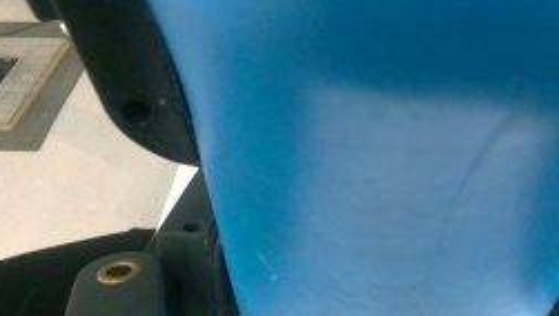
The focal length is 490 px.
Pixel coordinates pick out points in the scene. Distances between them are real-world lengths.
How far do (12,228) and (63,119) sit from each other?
363mm

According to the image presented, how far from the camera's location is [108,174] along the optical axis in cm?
123.8

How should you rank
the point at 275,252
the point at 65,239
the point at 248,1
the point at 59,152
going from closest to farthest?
the point at 248,1 < the point at 275,252 < the point at 65,239 < the point at 59,152

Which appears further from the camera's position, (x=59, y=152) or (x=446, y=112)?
(x=59, y=152)

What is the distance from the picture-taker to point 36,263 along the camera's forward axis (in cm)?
39.6

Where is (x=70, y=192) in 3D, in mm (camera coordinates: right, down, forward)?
(-500, 83, 1204)

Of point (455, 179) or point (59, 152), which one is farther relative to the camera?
point (59, 152)

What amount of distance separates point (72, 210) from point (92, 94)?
1.411 ft

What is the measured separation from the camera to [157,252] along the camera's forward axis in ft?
0.259

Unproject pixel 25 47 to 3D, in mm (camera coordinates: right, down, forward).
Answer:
(-807, -353, 1607)

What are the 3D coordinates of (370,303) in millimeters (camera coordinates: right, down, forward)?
(11, 18, 59)

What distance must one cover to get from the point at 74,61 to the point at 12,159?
42.2 cm

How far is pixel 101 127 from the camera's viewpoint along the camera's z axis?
4.452ft

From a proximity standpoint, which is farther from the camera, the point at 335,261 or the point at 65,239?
the point at 65,239

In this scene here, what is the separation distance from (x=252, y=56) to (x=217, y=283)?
0.158ft

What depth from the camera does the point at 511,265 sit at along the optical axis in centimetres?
5.3

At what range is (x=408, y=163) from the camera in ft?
0.140

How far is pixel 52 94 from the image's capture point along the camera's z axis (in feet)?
4.787

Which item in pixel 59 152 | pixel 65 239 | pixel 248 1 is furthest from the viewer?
pixel 59 152

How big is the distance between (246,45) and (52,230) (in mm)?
1213

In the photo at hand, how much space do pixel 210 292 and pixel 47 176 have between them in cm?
129.0

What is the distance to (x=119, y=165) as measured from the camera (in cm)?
125.6

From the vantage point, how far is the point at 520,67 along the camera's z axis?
35 millimetres
